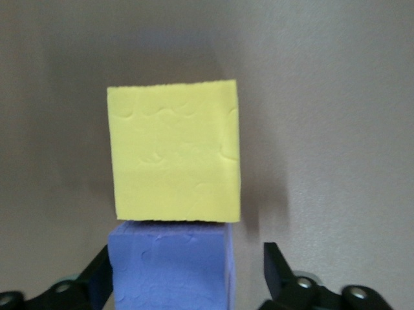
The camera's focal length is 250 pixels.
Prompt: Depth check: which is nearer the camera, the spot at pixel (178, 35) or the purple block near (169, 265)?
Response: the purple block near (169, 265)

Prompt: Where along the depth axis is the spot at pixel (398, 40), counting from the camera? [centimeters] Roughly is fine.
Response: around 15 centimeters

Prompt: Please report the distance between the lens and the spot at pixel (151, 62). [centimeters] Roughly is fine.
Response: around 17 centimeters

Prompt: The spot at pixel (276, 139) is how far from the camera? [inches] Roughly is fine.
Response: around 6 inches

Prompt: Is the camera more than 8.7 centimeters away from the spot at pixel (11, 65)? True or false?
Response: true

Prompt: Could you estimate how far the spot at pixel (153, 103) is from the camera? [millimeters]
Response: around 112 millimeters

